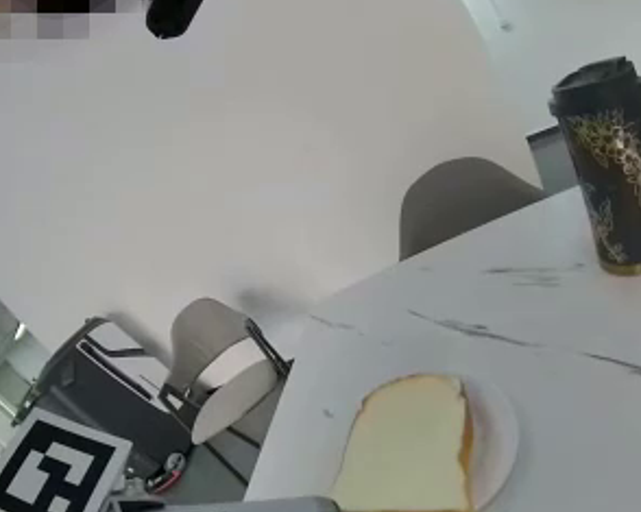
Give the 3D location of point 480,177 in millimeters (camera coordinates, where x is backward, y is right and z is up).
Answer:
(-793, 389, 209)

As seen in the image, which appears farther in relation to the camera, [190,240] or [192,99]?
[190,240]

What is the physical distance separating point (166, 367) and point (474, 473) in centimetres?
253.1

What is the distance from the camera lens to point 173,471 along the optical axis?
5.552 feet

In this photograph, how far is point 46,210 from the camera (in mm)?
1936

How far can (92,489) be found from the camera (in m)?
0.114

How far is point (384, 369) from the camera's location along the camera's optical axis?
0.362 metres

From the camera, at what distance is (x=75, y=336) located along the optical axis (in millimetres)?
1758

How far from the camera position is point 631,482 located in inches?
4.67

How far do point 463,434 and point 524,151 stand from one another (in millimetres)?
1359

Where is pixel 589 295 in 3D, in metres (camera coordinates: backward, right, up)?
(-0.278, 0.271, -0.023)

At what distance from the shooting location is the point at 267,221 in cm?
164.5

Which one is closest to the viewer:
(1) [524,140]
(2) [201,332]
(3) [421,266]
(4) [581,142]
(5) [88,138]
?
(4) [581,142]

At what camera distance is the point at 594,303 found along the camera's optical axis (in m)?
0.265

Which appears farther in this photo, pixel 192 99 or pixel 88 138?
pixel 88 138

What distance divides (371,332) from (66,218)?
2.301 meters

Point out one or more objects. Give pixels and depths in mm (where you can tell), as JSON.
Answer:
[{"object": "dark patterned lidded cup", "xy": [605, 171], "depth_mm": 241}, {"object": "bread", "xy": [413, 447]}]

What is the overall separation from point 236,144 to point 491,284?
138.0 cm
